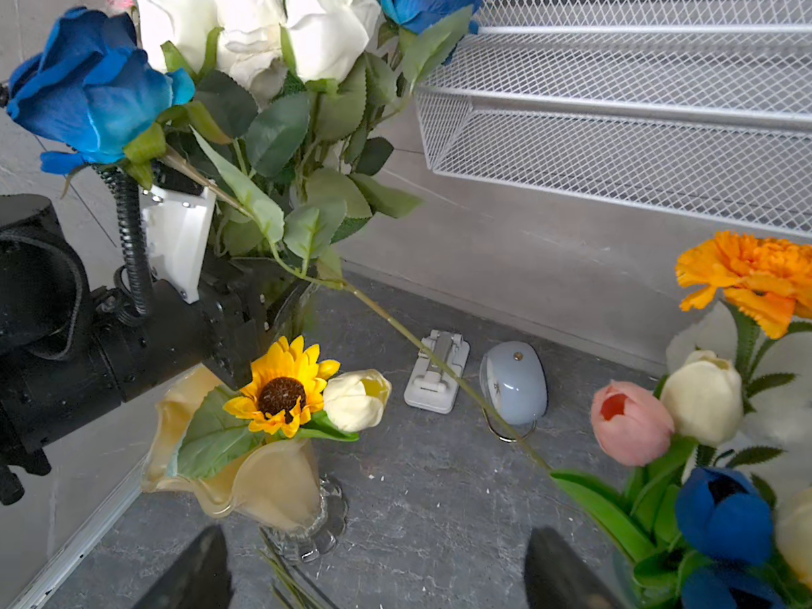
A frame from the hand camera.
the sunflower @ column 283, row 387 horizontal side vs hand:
left
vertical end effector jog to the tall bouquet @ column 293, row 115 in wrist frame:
up by 2.4 inches
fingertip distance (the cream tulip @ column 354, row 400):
6.9 inches
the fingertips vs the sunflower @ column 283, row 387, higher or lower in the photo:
lower
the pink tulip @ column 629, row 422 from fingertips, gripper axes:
right by 4.5 inches, then down by 2.3 inches, then forward by 4.0 inches
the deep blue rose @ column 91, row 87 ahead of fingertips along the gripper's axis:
4.7 inches
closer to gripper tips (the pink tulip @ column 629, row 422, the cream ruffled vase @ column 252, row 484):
the pink tulip
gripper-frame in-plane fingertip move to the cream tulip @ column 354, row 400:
left by 0.8 inches, then down by 3.4 inches
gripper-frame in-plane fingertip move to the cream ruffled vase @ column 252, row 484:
left by 3.9 inches, then down by 7.3 inches
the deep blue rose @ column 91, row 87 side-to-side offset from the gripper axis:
left by 4.4 inches
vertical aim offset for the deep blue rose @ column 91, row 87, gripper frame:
up by 3.0 inches
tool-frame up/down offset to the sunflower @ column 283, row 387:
down by 4.5 inches
